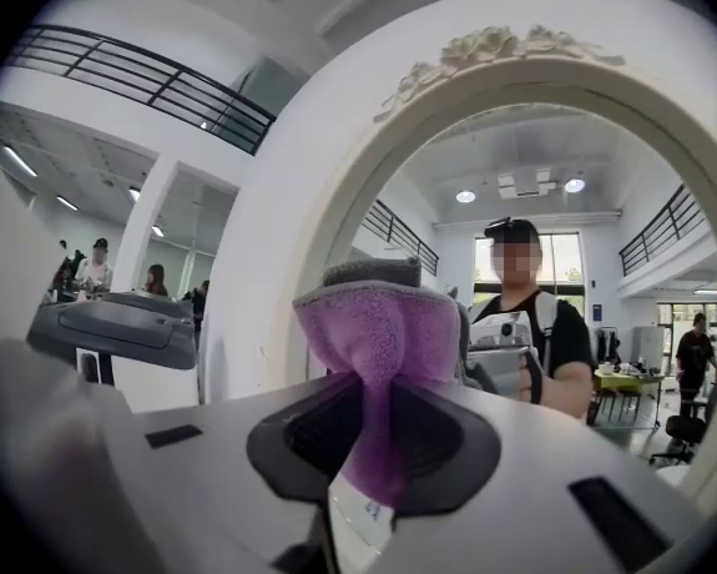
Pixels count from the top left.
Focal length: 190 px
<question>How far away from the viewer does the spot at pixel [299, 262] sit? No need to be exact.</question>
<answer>Roughly 24 centimetres.</answer>
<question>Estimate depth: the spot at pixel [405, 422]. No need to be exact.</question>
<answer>Depth: 9 centimetres.</answer>
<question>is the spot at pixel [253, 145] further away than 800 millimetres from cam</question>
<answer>yes</answer>
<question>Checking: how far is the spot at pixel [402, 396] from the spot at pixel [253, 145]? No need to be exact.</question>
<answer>Just about 300 centimetres.</answer>
